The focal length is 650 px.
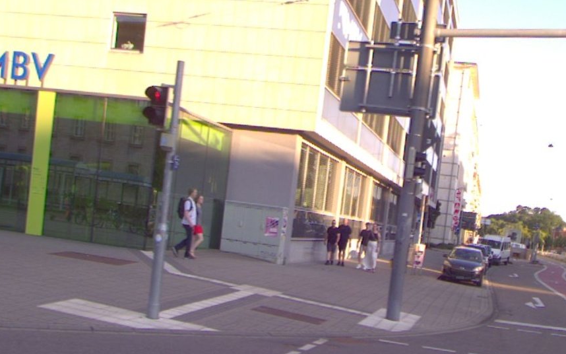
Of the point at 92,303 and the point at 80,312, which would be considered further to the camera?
the point at 92,303

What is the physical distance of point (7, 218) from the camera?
22.0 metres

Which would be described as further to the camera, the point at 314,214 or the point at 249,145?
the point at 314,214

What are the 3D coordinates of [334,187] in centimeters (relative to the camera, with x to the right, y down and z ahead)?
(223, 42, 2762)

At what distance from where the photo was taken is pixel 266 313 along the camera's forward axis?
11.4 meters

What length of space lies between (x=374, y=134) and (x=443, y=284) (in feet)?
31.5

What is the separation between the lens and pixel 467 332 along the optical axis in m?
12.9

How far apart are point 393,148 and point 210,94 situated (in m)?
18.0

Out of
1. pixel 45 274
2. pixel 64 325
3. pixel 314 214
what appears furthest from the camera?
pixel 314 214

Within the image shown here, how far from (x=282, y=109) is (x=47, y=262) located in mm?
9799

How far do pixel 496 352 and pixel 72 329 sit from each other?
22.1 ft

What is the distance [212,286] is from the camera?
13289 millimetres

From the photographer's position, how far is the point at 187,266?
15936 mm

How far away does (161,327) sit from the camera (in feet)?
29.5

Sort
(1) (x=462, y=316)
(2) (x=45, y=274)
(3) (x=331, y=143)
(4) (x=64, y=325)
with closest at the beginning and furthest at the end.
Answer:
1. (4) (x=64, y=325)
2. (2) (x=45, y=274)
3. (1) (x=462, y=316)
4. (3) (x=331, y=143)

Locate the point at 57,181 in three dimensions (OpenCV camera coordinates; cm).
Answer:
(-813, 23, 2469)

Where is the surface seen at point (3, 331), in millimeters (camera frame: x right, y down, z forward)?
(-3249, 1748, 7810)

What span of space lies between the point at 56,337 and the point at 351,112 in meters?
7.65

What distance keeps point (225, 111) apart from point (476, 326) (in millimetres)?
11207

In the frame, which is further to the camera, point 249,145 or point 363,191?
point 363,191

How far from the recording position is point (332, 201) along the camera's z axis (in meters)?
27.5

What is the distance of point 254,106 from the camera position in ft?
70.5

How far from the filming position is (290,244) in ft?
70.8
